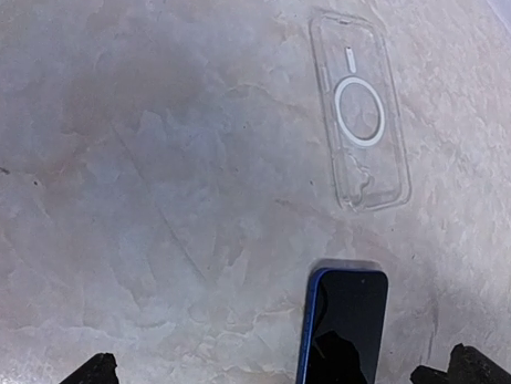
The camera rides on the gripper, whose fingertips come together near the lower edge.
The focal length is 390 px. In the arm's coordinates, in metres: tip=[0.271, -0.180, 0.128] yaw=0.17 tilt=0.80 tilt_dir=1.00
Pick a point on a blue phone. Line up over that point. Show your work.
Blue phone: at (345, 310)
Going straight down, the gripper lands at: (150, 301)
Gap right in the image: about 0.136 m
Gap up in the image: about -0.022 m
Image right, in the arm's axes = (cos(yaw), sin(yaw)) = (cos(0.17), sin(0.17)) = (0.986, 0.169)
Image up, in the arm's axes = (-sin(yaw), cos(yaw)) = (-0.169, 0.986)
Move = gap right * image right + gap up * image up = 0.136 * (0.986, 0.169) + (-0.022) * (-0.169, 0.986) = (0.138, 0.001) m
Target = tip + move = (0.271, -0.180) + (0.138, 0.001) = (0.409, -0.179) m
Distance to move = sqrt(0.138^2 + 0.001^2) = 0.138 m
Lined up already (within 0.02 m)? 0.138 >= 0.02, so no
